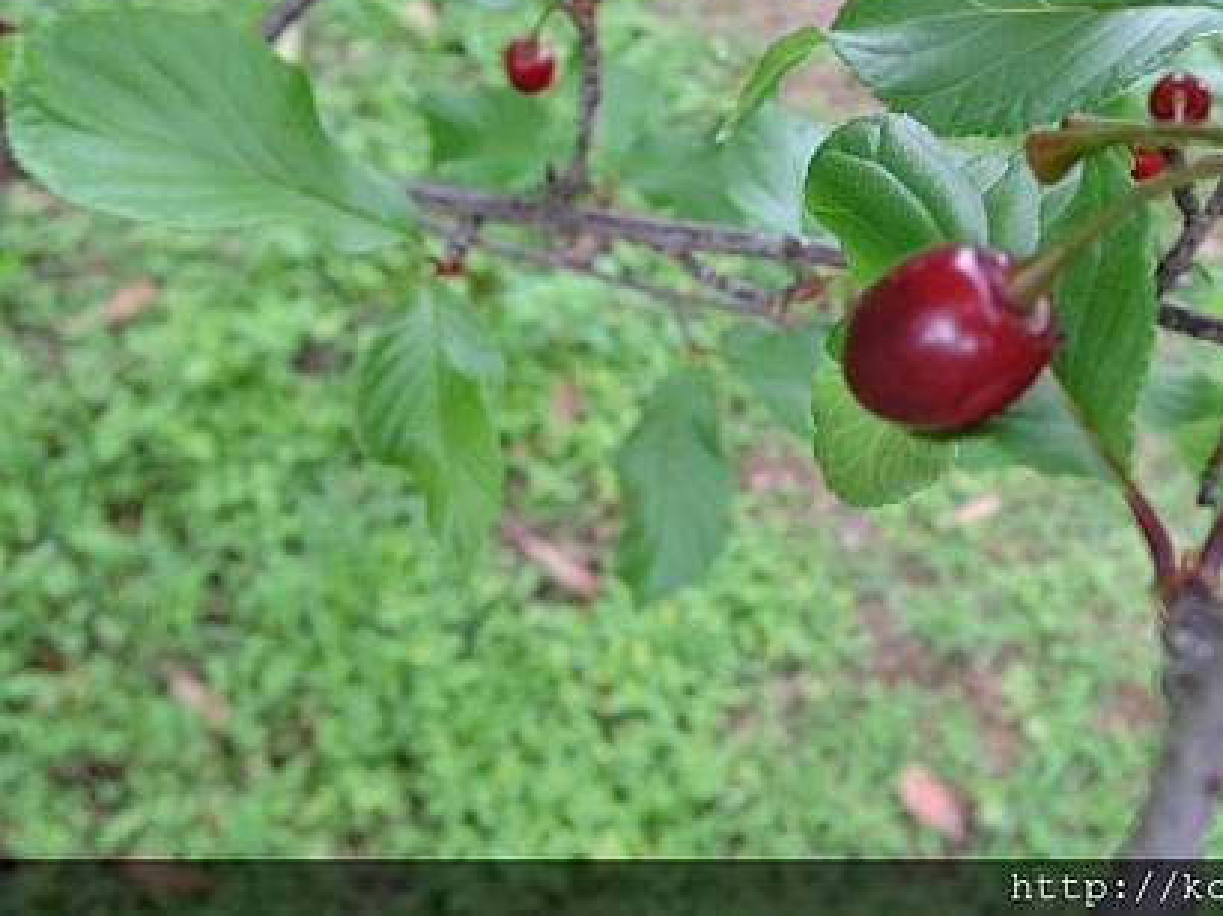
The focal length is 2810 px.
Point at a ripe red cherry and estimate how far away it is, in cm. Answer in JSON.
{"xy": [944, 341], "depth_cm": 20.2}
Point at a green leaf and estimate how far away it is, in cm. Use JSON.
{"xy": [1027, 4], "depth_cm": 25.6}
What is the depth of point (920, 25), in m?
0.26
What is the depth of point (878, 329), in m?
0.20
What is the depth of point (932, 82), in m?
0.26
